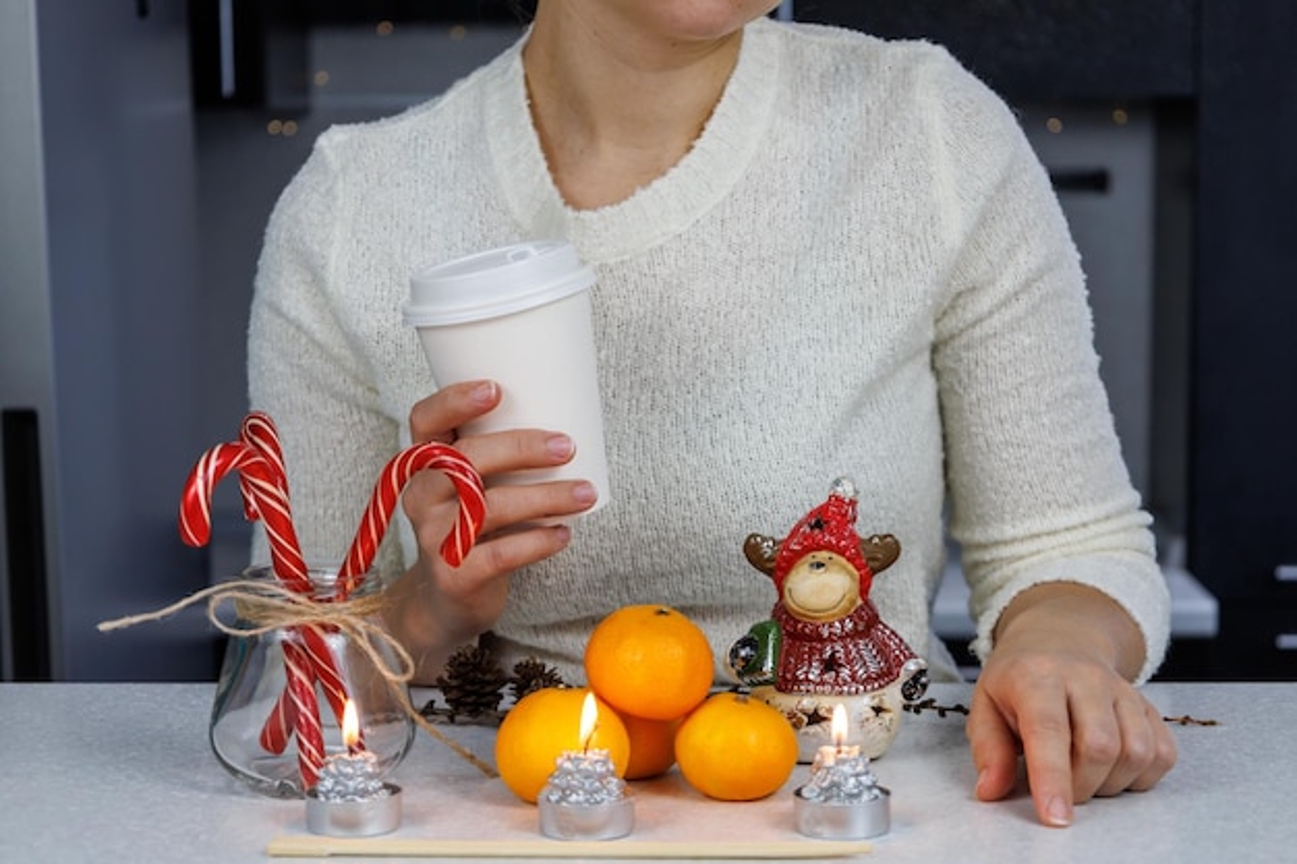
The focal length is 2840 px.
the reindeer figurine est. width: 0.2 ft
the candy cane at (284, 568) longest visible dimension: 0.5 ft
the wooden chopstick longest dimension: 0.8 ft
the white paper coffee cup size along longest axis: 0.4 ft
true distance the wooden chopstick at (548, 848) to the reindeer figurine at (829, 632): 0.6 ft
